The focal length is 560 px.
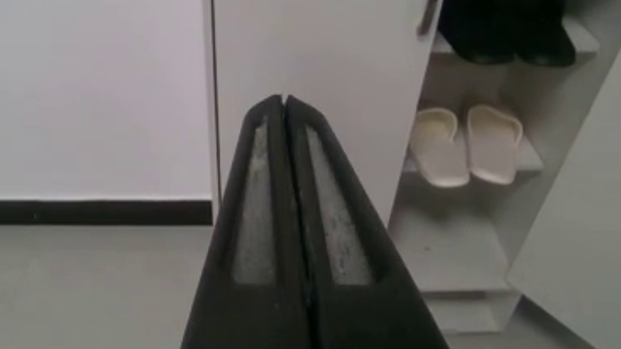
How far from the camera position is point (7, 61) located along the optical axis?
3.163 ft

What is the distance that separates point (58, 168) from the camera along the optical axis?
45.50 inches

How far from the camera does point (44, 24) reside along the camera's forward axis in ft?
3.03

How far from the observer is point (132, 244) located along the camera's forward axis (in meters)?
1.25

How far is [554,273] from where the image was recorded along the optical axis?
1000 mm

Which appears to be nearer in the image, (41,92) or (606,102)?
(606,102)

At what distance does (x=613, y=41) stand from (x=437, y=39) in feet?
0.74

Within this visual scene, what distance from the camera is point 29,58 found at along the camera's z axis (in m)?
0.96

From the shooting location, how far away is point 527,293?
41.72 inches

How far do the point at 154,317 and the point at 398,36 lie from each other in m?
0.78

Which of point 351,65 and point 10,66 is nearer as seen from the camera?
point 351,65

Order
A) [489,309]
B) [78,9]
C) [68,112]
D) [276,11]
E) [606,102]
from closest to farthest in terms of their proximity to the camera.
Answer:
1. [276,11]
2. [606,102]
3. [78,9]
4. [68,112]
5. [489,309]

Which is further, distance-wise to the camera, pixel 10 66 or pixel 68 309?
pixel 68 309

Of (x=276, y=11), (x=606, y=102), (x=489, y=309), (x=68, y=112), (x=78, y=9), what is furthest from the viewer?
(x=489, y=309)

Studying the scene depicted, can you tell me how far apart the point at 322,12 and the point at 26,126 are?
73.8cm

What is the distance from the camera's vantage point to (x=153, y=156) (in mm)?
1163

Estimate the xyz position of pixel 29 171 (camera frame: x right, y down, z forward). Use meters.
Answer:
(-0.619, -0.004, 1.154)

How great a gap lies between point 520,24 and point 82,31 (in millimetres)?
719

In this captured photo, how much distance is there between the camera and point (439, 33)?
0.82 m

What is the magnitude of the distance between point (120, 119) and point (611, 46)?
0.84m

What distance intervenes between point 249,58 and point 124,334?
0.71 meters

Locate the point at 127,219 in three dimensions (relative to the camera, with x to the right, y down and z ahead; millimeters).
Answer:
(-431, 106, 1271)

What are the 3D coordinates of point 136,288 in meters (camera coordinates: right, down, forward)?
(-0.378, 0.247, 1.177)
